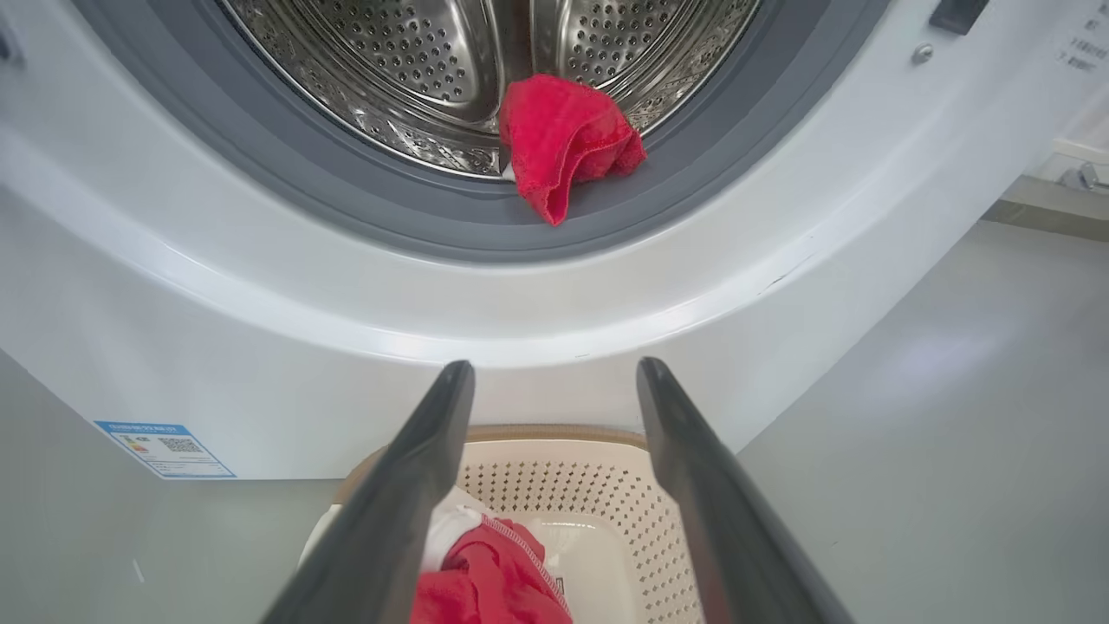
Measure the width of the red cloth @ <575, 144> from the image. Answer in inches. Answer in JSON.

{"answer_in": 2.7}

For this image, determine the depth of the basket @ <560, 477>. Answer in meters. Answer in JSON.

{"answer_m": 0.384}

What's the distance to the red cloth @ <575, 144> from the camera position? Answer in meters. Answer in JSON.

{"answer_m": 0.223}

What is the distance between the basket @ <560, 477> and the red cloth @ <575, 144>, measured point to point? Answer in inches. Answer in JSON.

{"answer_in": 11.5}

